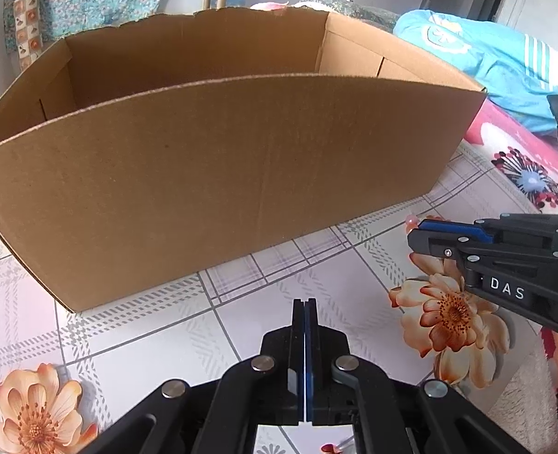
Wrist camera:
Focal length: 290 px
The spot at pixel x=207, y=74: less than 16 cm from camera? no
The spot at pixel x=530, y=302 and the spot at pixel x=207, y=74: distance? Straight line: 0.333 m.
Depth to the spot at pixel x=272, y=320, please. Maybe 0.149 m.
